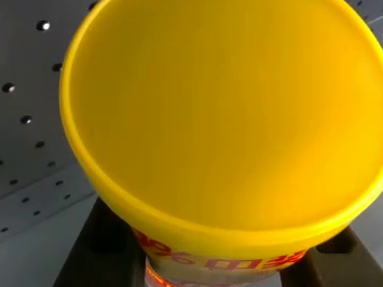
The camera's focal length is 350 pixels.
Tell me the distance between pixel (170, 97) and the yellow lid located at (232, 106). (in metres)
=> roughly 0.012 m
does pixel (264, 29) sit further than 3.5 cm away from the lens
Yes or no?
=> Yes
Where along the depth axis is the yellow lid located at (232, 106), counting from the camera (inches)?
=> I'd say 2.6 in.
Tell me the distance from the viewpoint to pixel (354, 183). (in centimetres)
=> The camera is 6.1 cm from pixel (354, 183).
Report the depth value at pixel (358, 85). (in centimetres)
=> Close to 7.0 cm.
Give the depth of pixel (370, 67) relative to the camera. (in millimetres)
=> I'd estimate 71 mm.
